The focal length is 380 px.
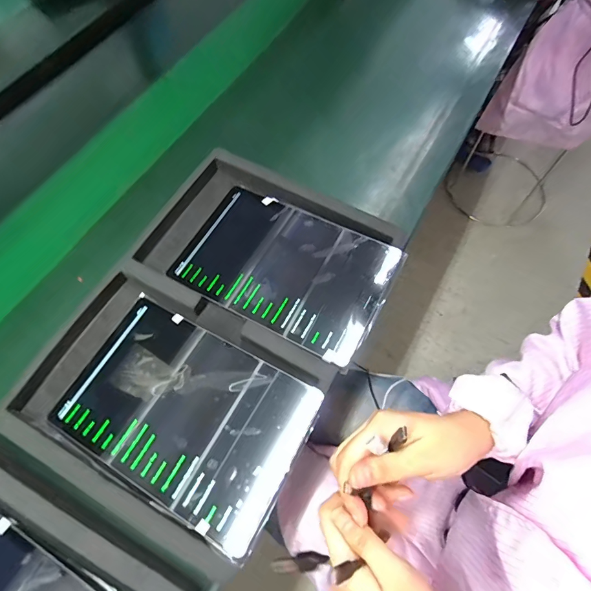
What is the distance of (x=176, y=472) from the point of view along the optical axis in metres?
0.376

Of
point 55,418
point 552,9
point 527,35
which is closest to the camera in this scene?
point 55,418

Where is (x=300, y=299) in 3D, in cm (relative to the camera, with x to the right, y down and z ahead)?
(0.6, 0.5, 45.0)

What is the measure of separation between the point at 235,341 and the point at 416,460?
236 mm

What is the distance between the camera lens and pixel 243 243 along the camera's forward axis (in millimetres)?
493

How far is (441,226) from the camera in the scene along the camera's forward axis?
4.669 feet

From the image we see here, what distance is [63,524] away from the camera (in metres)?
0.353

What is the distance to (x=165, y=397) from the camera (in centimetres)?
40.7

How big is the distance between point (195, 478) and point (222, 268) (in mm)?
241

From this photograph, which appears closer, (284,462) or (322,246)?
(284,462)

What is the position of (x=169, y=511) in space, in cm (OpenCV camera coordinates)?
(-12.0, 20.7, 36.0)

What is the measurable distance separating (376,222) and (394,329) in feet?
2.574

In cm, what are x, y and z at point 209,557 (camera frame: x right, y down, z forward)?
(-7.9, 23.8, 34.2)

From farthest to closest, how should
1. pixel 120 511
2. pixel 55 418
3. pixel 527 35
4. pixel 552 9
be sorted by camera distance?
pixel 527 35 → pixel 552 9 → pixel 55 418 → pixel 120 511

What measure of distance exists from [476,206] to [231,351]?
4.661ft

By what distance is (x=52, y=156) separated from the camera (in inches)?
46.58

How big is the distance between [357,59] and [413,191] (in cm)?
50.2

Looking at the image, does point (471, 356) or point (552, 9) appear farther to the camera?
point (471, 356)

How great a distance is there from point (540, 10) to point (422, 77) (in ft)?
1.352

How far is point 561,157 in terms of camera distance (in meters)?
1.333

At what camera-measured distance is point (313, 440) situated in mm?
602

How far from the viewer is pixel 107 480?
0.372m

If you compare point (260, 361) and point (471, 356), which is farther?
point (471, 356)
